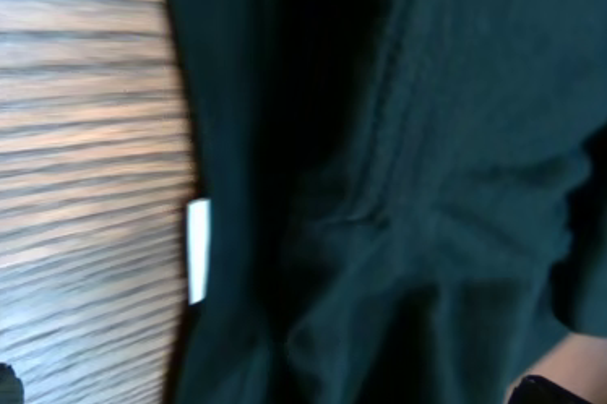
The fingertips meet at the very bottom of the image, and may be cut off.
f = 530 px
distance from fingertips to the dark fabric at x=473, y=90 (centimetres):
10.3
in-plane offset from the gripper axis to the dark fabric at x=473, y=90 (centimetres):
right by 5.8, up by 3.7
